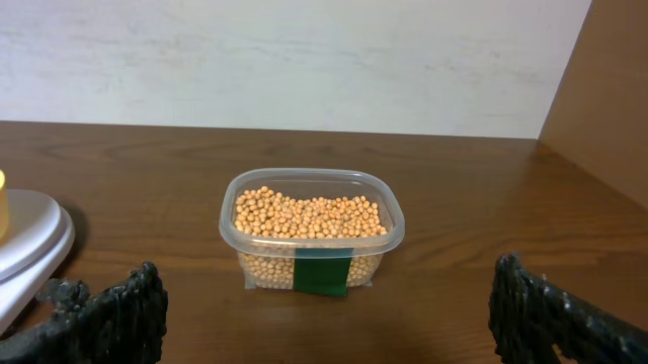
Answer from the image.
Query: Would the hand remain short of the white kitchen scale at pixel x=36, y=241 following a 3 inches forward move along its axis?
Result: yes
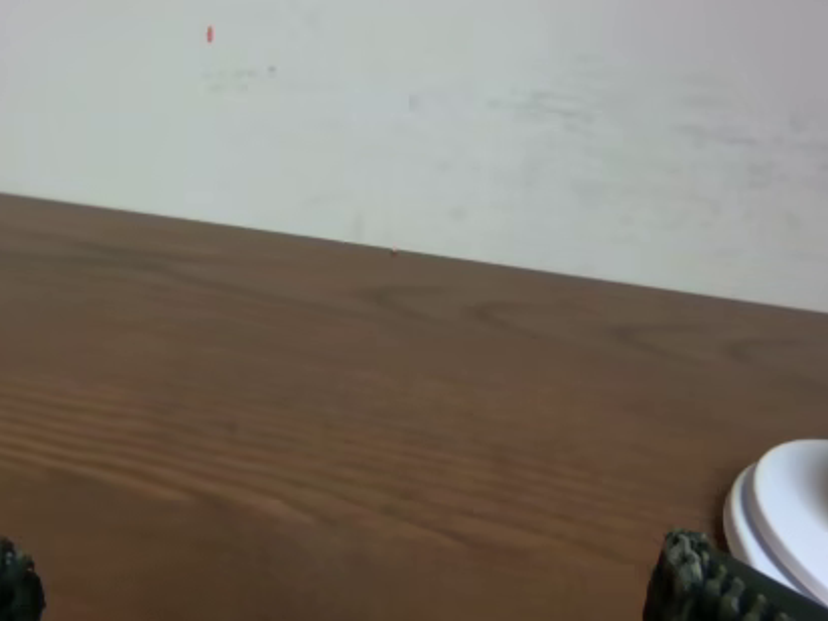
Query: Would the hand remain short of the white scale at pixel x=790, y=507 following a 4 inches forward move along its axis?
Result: yes
